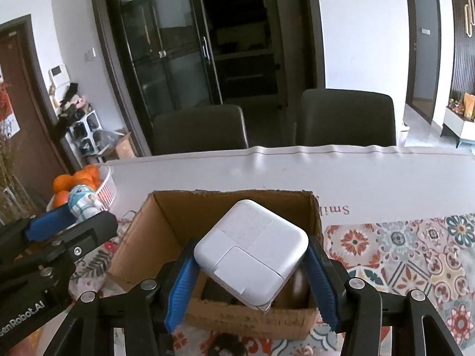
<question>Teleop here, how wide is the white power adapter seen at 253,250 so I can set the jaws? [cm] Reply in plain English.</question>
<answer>Best guess: 4.3cm.</answer>
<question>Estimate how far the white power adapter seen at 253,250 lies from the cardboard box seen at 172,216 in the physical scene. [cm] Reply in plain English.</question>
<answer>My estimate is 26.2cm.</answer>
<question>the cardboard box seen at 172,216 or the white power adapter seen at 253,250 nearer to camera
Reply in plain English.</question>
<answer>The white power adapter is in front.</answer>
